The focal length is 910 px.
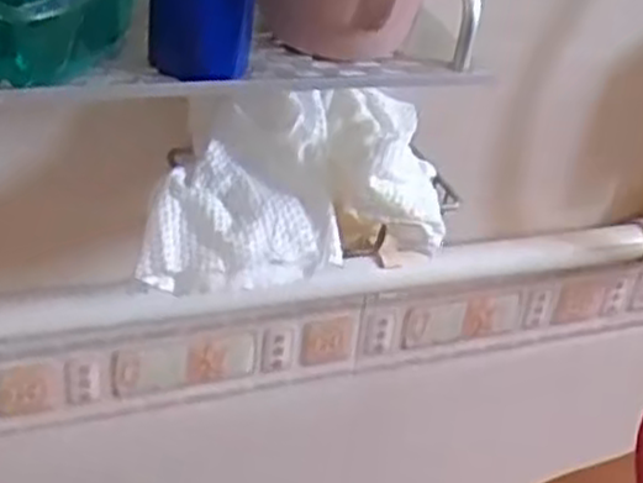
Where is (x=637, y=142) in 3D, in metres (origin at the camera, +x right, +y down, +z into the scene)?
(0.229, -0.072, 0.660)

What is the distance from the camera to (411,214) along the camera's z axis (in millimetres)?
444

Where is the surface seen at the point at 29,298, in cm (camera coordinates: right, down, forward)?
(-16.2, 3.1, 50.8)

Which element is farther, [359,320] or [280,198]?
[359,320]

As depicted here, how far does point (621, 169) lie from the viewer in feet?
2.212

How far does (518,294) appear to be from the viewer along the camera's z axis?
0.687m

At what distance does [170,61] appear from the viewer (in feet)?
1.226

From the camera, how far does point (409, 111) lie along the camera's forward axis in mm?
512

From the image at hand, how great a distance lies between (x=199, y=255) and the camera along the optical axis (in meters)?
0.424

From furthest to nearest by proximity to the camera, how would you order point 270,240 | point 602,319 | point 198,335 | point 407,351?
point 602,319 → point 407,351 → point 198,335 → point 270,240

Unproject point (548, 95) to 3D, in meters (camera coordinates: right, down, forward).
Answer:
(0.149, -0.095, 0.596)

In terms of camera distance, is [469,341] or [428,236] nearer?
[428,236]

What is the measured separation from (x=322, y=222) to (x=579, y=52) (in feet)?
0.801

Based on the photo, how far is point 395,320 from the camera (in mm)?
656

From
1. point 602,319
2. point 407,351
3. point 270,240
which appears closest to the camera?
point 270,240

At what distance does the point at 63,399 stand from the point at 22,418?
0.027 meters

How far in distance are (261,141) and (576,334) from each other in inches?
15.47

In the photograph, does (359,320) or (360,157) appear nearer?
(360,157)

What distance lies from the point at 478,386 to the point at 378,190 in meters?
0.336

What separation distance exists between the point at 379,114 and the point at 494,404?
13.35 inches

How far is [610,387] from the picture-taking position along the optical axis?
2.508 ft

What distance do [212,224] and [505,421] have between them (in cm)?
40.4

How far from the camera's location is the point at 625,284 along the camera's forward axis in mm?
729
